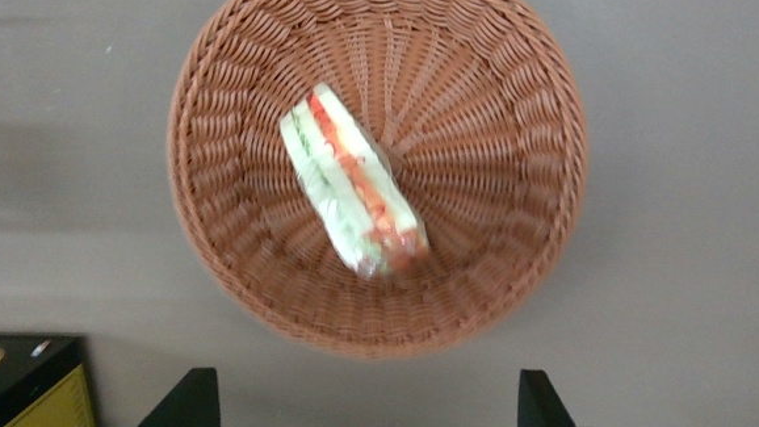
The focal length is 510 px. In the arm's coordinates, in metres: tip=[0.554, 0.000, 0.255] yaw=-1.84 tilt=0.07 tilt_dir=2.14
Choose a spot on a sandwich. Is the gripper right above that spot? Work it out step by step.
Sandwich: pixel (352, 183)
Spot straight below the gripper: (399, 253)
Offset right in the picture ≈ -0.030 m
Offset up in the picture ≈ 0.036 m
Picture right, in the arm's axes = (cos(yaw), sin(yaw)) = (cos(-1.84), sin(-1.84)) = (-0.266, -0.964)
Picture up, in the arm's axes = (-sin(yaw), cos(yaw)) = (0.964, -0.266)
Move = offset right × picture right + offset up × picture up = -0.030 × (-0.266, -0.964) + 0.036 × (0.964, -0.266) = (0.043, 0.019) m
New position = tip + move = (0.554, 0.000) + (0.043, 0.019) = (0.597, 0.019) m
Distance to move = √(0.043² + 0.019²) = 0.047 m
Lined up (within 0.02 m)? 0.047 ≥ 0.02, so no
